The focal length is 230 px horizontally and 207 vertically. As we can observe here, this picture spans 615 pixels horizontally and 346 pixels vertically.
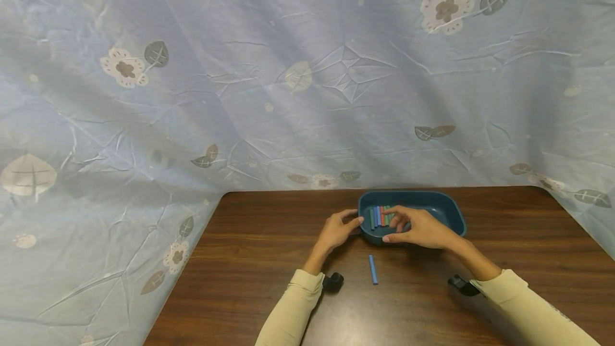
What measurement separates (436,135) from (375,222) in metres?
0.30

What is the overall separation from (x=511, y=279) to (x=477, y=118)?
37.0cm

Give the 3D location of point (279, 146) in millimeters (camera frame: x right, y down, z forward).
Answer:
(-80, -81, 662)

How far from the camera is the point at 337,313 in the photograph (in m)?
0.49

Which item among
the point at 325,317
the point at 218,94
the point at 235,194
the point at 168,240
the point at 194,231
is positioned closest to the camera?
the point at 325,317

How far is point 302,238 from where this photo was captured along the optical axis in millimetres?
655

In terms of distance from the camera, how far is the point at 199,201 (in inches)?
28.71

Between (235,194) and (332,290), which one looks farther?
(235,194)

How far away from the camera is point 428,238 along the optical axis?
0.45 metres

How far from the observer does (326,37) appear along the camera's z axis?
43.4 cm

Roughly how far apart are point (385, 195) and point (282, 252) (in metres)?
0.35

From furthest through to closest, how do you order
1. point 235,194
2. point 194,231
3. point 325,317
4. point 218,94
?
point 235,194
point 194,231
point 218,94
point 325,317

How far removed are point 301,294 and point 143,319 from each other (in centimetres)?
38.6

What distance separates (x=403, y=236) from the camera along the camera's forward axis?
0.47 m

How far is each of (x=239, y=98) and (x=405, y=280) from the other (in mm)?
602

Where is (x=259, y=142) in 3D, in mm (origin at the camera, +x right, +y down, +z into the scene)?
(-135, -94, 650)

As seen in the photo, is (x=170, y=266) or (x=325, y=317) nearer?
(x=325, y=317)

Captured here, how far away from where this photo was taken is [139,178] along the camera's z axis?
1.693 ft

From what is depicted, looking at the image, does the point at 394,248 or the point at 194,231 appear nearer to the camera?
the point at 394,248

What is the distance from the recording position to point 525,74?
47.3 cm

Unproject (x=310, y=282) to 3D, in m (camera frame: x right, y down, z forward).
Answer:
(0.007, 0.246, 0.466)

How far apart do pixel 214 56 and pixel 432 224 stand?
0.58 metres

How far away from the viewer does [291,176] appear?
2.493 ft
